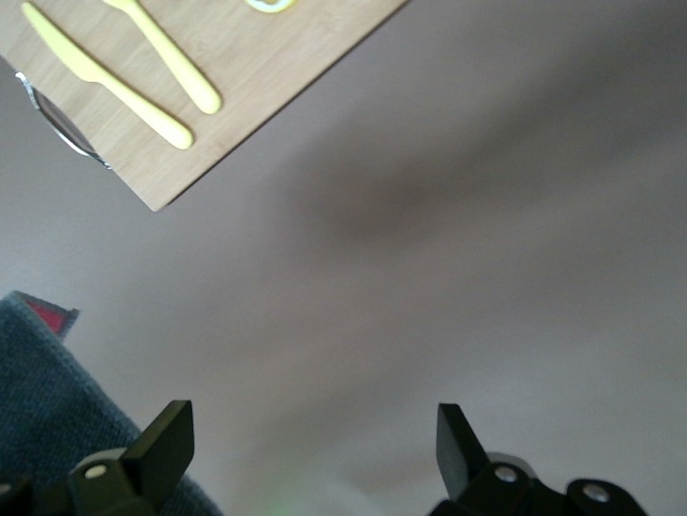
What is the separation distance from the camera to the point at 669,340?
0.46m

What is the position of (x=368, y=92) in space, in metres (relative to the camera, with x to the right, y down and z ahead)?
(0.020, -0.149, 0.371)

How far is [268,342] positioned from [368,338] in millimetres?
127

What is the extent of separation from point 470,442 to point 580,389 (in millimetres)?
470

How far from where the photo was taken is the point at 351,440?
1.951ft

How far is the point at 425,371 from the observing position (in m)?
0.52

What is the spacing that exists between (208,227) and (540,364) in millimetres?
416

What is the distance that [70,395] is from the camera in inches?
8.10

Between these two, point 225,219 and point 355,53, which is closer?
point 355,53

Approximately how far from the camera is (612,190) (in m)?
0.39

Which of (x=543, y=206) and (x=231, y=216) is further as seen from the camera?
(x=231, y=216)

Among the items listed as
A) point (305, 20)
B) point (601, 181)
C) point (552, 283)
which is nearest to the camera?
point (305, 20)

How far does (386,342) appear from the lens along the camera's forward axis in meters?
0.50

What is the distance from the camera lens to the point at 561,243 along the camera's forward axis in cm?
41.6

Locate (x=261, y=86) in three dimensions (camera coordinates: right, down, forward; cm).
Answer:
(-7.5, -15.4, 36.8)

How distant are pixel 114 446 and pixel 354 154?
0.30 metres

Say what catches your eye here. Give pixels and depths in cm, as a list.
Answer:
- cloth (48,402): 20.4 cm

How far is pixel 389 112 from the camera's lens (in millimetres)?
376
